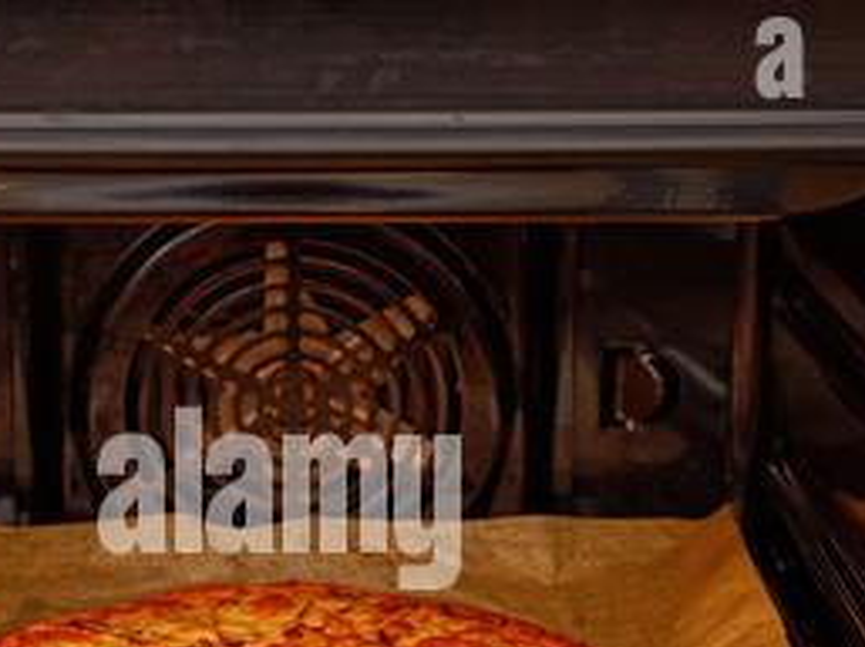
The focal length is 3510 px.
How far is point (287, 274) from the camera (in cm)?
149.1
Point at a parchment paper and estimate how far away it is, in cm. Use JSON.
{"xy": [509, 564], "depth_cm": 154.2}
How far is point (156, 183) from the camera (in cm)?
114.7
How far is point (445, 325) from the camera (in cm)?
149.7
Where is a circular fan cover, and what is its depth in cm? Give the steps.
Pixel: (297, 342)
Endpoints: (89, 335), (506, 352)
Size in the image = sqrt((506 - 89)^2 + (352 - 335)^2) = 417 px
Real size ≈ 17.8 cm
Distance from the camera = focal length * real size / size in the image = 3510 * 17.8 / 417 = 149.8 cm
